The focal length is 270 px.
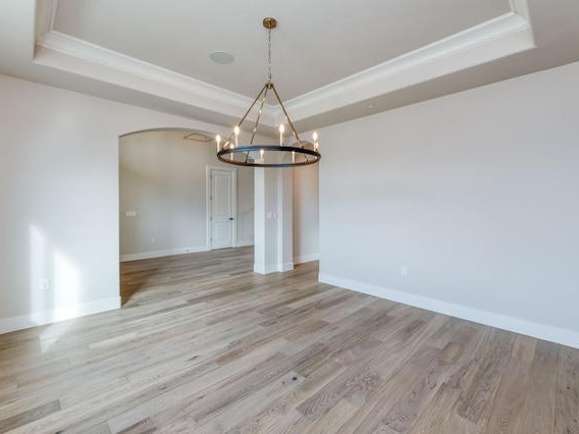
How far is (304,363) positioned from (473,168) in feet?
9.65

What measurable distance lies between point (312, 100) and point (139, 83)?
237cm

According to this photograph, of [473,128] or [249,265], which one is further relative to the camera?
[249,265]

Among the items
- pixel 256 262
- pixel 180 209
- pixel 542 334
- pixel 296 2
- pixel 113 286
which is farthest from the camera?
pixel 180 209

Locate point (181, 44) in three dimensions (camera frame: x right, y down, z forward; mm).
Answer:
(-1118, -1785, 2765)

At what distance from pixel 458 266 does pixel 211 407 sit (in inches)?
125

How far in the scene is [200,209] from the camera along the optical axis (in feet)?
25.9

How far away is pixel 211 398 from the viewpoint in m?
1.93

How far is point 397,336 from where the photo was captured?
2.93m

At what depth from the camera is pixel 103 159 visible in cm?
343

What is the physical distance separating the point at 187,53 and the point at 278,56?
1.01 m

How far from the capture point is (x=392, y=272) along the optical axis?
407 centimetres

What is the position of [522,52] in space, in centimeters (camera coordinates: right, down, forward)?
(211, -150, 254)

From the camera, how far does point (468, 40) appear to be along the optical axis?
2.72 meters

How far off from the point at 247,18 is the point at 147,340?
10.6ft

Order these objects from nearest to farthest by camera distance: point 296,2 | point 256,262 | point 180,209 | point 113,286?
point 296,2 < point 113,286 < point 256,262 < point 180,209

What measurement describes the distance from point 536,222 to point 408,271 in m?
1.51

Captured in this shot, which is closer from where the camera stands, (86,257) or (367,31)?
(367,31)

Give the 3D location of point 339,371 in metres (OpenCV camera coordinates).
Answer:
(0.42, 1.29, 2.29)

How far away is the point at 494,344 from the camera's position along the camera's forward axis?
2794mm

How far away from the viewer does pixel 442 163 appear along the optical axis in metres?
3.56

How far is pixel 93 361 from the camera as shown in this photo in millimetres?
2355

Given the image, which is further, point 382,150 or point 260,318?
point 382,150
